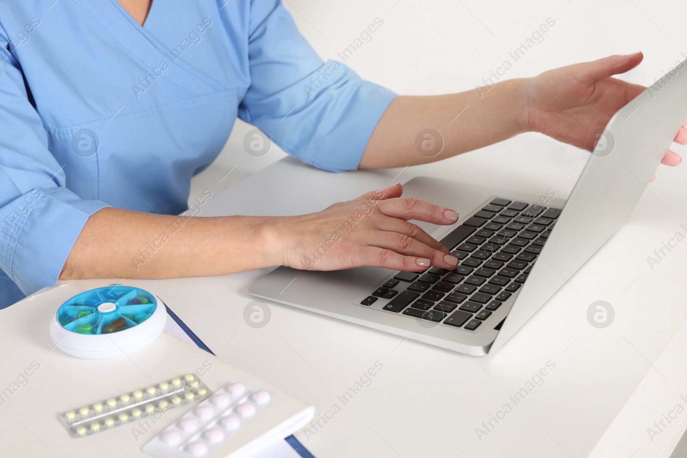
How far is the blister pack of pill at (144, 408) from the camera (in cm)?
99.7
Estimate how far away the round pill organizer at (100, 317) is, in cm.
105.5
